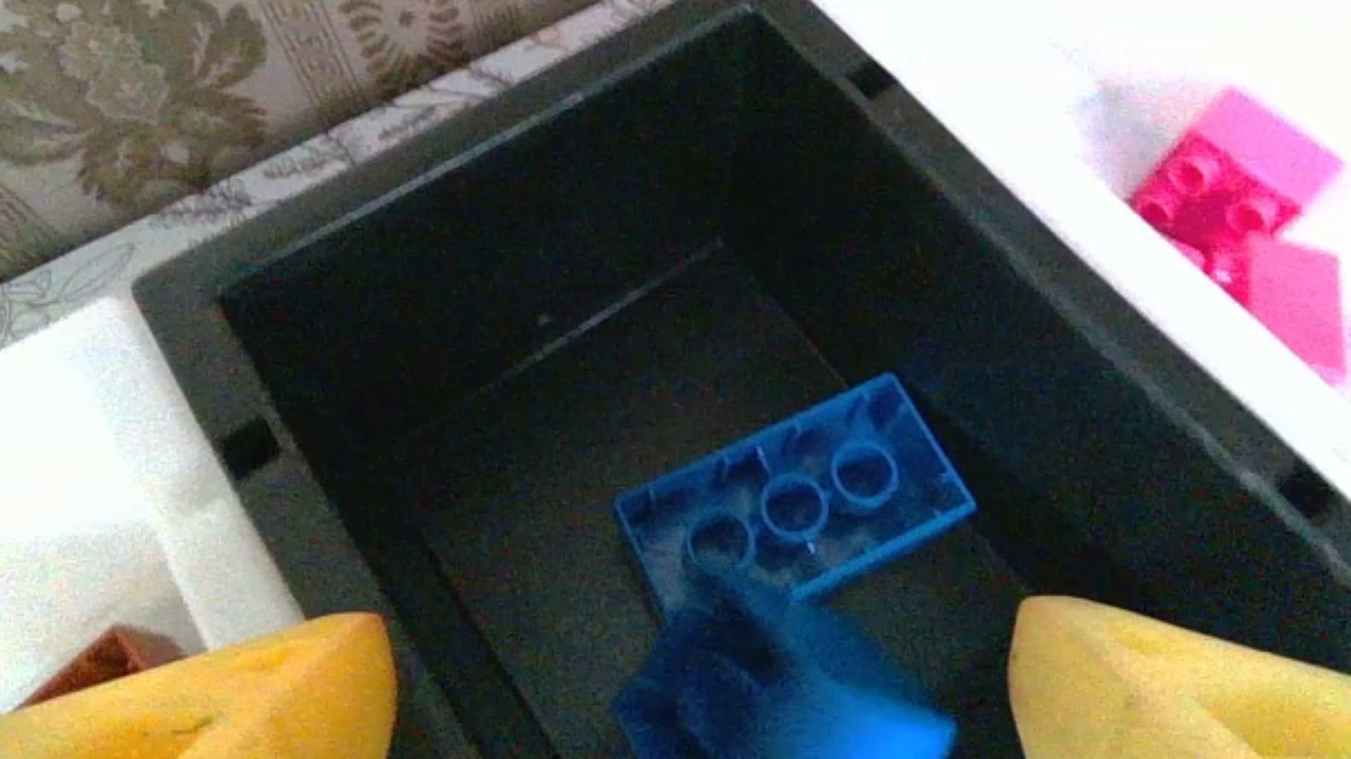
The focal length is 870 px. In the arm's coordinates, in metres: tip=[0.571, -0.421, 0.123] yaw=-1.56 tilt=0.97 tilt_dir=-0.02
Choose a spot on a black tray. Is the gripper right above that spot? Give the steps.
Black tray: at (708, 224)
Going straight down, the gripper lands at: (692, 686)
Offset right in the image ≈ 0.006 m
Offset up in the image ≈ 0.109 m
Image right, in the arm's axes = (cos(yaw), sin(yaw)) = (cos(-1.56), sin(-1.56)) = (0.011, -1.000)
Image up, in the arm's axes = (-sin(yaw), cos(yaw)) = (1.000, 0.011)
Move = offset right * image right + offset up * image up = 0.006 * (0.011, -1.000) + 0.109 * (1.000, 0.011) = (0.109, -0.005) m
New position = tip + move = (0.571, -0.421) + (0.109, -0.005) = (0.680, -0.426) m
Length of the move = sqrt(0.109^2 + (-0.005)^2) = 0.109 m
Lined up (within 0.02 m)? 0.109 >= 0.02, so no
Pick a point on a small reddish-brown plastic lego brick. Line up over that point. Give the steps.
Small reddish-brown plastic lego brick: at (123, 652)
Going straight down, the gripper lands at: (692, 686)
Offset right in the image ≈ -0.102 m
Offset up in the image ≈ 0.011 m
Image right, in the arm's axes = (cos(yaw), sin(yaw)) = (cos(-1.56), sin(-1.56)) = (0.011, -1.000)
Image up, in the arm's axes = (-sin(yaw), cos(yaw)) = (1.000, 0.011)
Move = offset right * image right + offset up * image up = -0.102 * (0.011, -1.000) + 0.011 * (1.000, 0.011) = (0.010, 0.102) m
New position = tip + move = (0.571, -0.421) + (0.010, 0.102) = (0.581, -0.319) m
Length of the move = sqrt(0.010^2 + 0.102^2) = 0.102 m
Already lined up (within 0.02 m)? 0.102 >= 0.02, so no
